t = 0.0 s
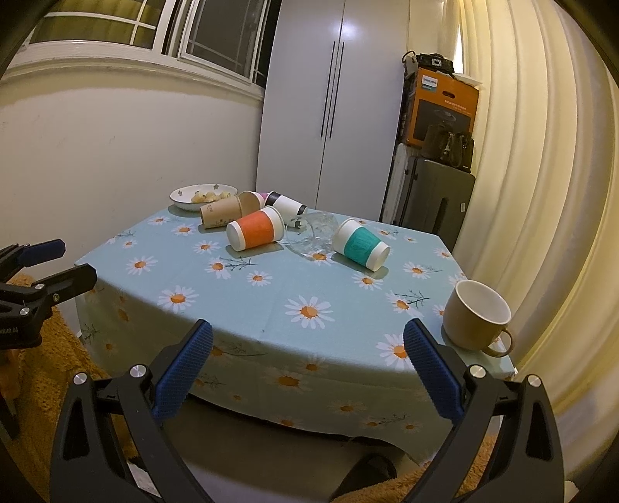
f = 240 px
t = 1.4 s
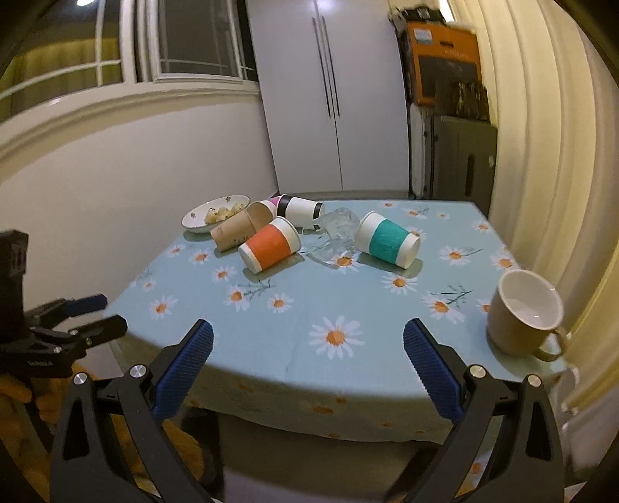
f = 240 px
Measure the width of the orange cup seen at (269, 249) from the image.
The orange cup seen at (269, 249) is roughly 6.3 cm across.

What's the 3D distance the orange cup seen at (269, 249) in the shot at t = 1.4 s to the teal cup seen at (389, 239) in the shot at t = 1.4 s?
The vector from the orange cup seen at (269, 249) in the shot at t = 1.4 s to the teal cup seen at (389, 239) in the shot at t = 1.4 s has a length of 19.2 cm.

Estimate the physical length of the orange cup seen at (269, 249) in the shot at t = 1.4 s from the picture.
Based on the photo, the length of the orange cup seen at (269, 249) in the shot at t = 1.4 s is estimated at 10.2 cm.

